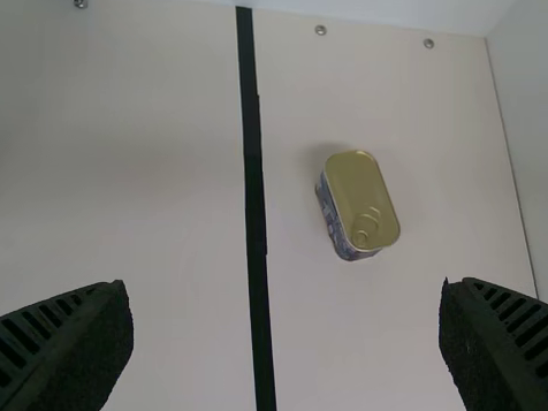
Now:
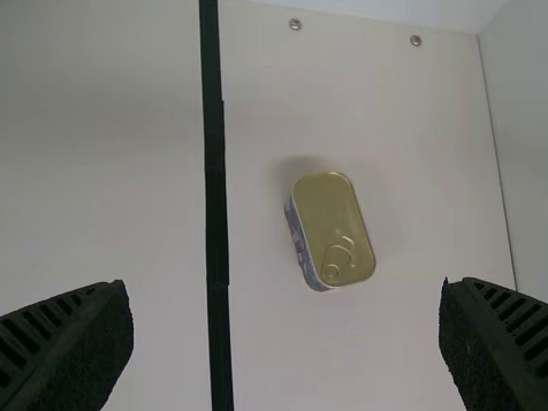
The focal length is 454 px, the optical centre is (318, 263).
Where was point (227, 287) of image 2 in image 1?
[265, 255]
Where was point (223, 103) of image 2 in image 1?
[259, 97]
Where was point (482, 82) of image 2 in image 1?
[491, 78]
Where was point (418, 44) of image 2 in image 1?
[431, 46]
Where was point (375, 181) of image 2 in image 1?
[396, 165]
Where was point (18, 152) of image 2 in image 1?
[83, 138]
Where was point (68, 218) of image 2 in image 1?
[125, 194]
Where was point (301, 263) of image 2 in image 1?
[331, 234]
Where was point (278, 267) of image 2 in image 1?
[310, 239]
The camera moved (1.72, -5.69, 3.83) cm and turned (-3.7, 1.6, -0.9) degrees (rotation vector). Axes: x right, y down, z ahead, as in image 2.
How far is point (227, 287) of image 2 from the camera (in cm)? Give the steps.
Same point in image 1: (265, 255)
Lens distortion: small
With the camera's turn undone = (265, 255) rotated by (3.7, -1.6, 0.9) degrees = (252, 225)
Shift in y = 225 − 287 = -62 px
Pixels from centre = 225 − 263 = -38 px
Depth = (focal length × move down − pixels from centre × move ahead) / shift = (454 × (-5.69) − (-38) × 3.83) / (-62) = (-2583.26 − (-145.54)) / (-62) = -2437.72 / (-62) = 39.3 cm
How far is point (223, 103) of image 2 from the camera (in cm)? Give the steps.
Same point in image 1: (259, 97)
Lens distortion: small
With the camera's turn undone = (259, 97) rotated by (3.7, -1.6, 0.9) degrees = (247, 61)
Shift in y = 61 − 103 = -42 px
Pixels from centre = 61 − 263 = -202 px
Depth = (focal length × move down − pixels from centre × move ahead) / shift = (454 × (-5.69) − (-202) × 3.83) / (-42) = (-2583.26 − (-773.66)) / (-42) = -1809.6 / (-42) = 43.1 cm
